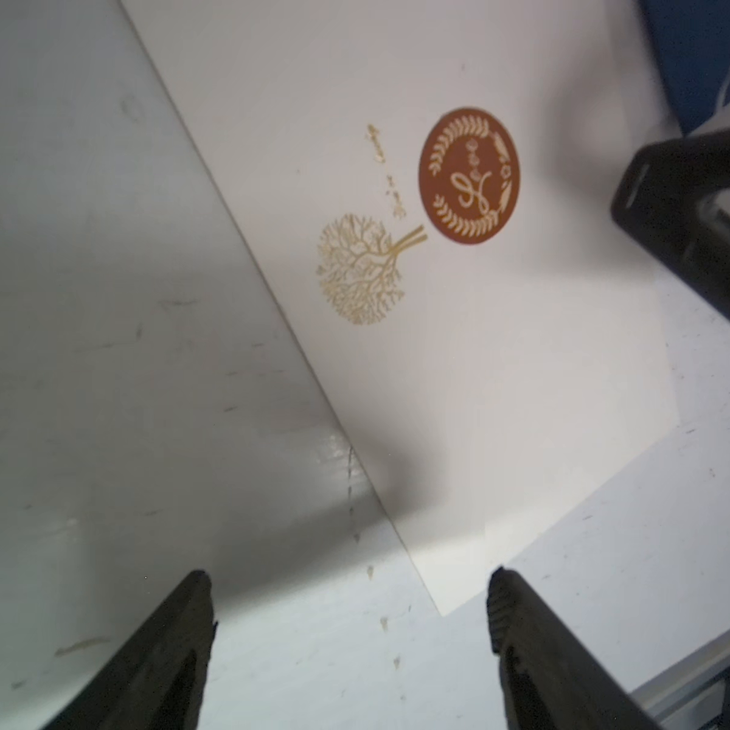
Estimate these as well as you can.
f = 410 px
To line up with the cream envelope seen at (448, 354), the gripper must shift right.
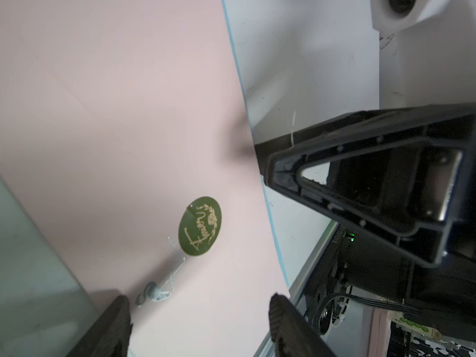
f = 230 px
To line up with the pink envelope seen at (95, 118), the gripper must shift left.
